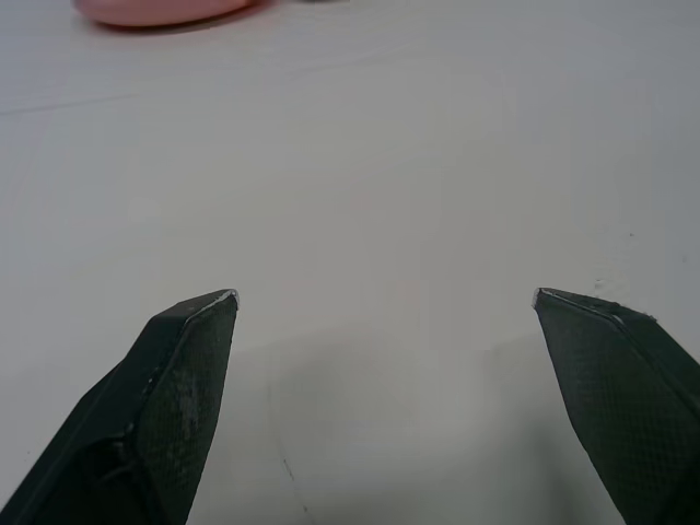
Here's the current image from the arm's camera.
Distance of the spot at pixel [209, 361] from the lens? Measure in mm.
80 mm
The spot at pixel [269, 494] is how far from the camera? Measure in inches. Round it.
4 in
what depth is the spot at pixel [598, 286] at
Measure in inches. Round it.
5 in
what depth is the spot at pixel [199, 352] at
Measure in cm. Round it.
8 cm
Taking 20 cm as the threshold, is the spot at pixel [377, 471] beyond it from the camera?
No
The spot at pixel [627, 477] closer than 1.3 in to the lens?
No
